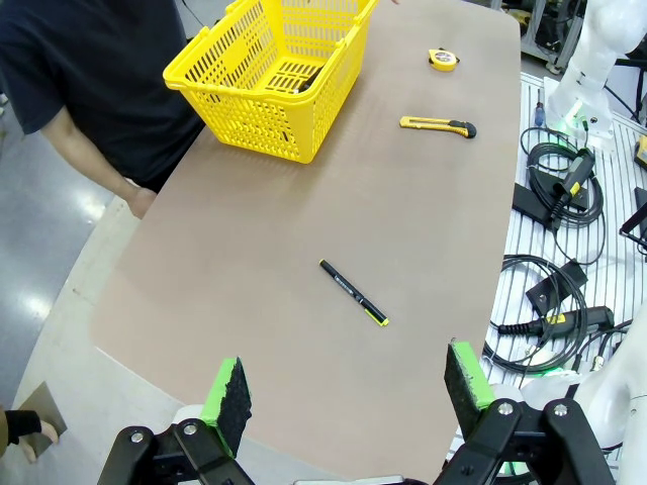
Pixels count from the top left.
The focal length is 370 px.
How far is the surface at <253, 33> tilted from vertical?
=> 6°
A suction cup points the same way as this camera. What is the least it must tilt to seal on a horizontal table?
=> 26°
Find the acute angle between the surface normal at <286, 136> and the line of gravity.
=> 81°
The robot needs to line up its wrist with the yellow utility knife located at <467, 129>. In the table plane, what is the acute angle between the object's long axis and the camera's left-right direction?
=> 13°
